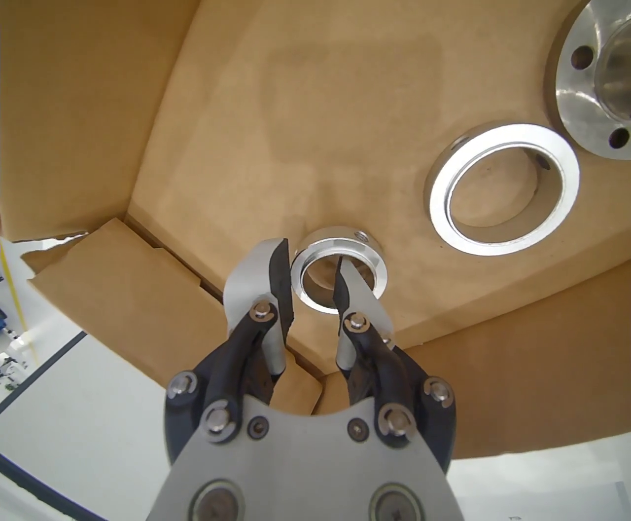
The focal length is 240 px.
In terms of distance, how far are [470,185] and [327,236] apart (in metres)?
0.062

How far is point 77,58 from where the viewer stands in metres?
0.075

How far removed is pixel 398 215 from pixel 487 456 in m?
0.111

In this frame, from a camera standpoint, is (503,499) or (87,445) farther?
(87,445)

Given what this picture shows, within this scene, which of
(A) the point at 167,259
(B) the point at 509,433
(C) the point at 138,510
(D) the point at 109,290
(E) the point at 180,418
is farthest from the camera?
(C) the point at 138,510

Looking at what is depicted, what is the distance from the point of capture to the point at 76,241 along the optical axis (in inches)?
5.57

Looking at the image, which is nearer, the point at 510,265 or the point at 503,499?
the point at 510,265

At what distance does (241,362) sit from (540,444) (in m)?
0.119

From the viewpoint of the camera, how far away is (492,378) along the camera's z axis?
110mm

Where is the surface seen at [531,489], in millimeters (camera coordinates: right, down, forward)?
(248, 249, 221)

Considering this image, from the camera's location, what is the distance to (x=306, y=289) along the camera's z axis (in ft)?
0.407

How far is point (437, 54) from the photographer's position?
74mm

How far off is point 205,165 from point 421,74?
105 millimetres

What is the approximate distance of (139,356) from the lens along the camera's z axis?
13.8 centimetres

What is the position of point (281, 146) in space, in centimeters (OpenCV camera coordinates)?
(-1.2, -5.4, 10.7)

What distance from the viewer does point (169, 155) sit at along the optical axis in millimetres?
126

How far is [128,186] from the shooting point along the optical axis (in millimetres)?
142
